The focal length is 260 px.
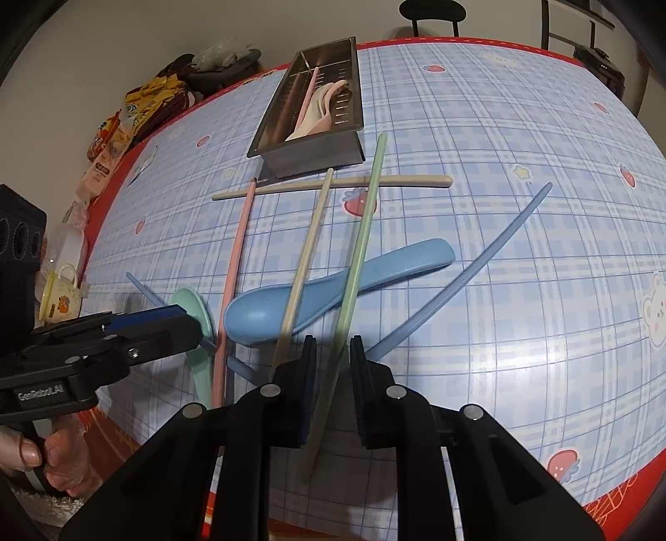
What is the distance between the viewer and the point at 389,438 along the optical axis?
0.207 ft

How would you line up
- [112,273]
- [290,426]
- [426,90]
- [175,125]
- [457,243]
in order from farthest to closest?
[175,125]
[112,273]
[426,90]
[457,243]
[290,426]

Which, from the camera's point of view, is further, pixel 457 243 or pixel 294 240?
pixel 294 240

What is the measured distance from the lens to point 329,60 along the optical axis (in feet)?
0.994

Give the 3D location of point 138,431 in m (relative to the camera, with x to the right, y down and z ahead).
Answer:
(-0.197, 0.158, 0.169)

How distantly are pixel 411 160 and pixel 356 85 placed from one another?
91 mm

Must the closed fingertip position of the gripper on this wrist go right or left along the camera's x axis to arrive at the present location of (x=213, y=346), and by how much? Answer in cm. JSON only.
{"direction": "left", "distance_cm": 8.1}

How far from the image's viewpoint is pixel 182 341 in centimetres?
11.4

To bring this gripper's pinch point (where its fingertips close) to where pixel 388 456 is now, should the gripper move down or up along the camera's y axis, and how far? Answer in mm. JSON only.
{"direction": "down", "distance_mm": 63}

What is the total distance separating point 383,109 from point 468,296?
0.673 ft

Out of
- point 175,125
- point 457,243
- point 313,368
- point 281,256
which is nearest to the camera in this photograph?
point 313,368

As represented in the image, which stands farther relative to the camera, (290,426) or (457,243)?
(457,243)

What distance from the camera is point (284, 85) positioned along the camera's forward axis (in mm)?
237

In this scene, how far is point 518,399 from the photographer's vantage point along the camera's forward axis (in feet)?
0.333

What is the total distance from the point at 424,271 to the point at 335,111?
20.4cm

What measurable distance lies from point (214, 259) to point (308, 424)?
0.177 meters

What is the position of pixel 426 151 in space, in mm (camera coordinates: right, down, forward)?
(78, -103, 183)

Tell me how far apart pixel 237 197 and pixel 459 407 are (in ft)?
0.818

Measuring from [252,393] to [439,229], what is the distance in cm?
14.3

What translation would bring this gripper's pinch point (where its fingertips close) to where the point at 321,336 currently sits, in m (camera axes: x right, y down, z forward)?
(-0.007, -0.001, 0.024)

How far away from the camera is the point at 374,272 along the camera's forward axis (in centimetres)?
13.7

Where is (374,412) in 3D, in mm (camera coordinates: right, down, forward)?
(13, 42, 70)

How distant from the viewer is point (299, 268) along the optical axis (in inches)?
6.26

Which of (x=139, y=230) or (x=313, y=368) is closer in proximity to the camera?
(x=313, y=368)

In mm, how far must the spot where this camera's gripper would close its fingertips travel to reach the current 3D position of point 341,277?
40

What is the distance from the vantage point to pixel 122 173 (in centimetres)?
47.6

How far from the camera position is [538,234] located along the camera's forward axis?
0.129 meters
